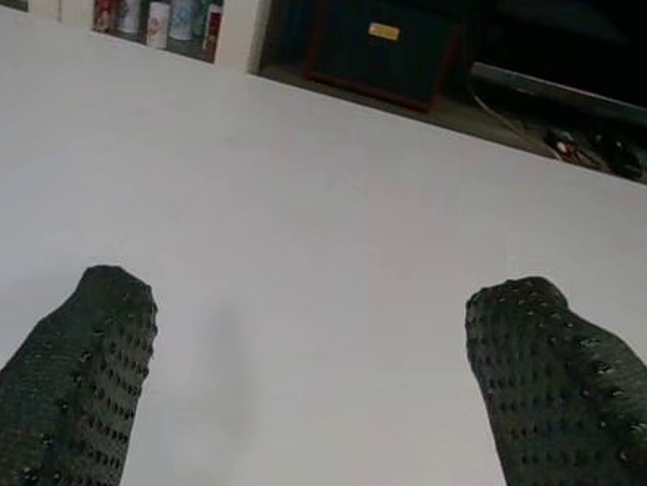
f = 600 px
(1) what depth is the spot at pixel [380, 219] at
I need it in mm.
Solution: 395 mm
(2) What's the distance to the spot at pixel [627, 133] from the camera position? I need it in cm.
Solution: 119.6 cm
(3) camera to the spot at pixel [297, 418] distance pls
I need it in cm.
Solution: 22.2 cm
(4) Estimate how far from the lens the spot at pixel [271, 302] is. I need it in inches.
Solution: 11.1 in
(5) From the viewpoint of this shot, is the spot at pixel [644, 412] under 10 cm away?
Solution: Yes
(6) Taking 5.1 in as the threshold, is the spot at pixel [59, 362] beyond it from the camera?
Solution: No
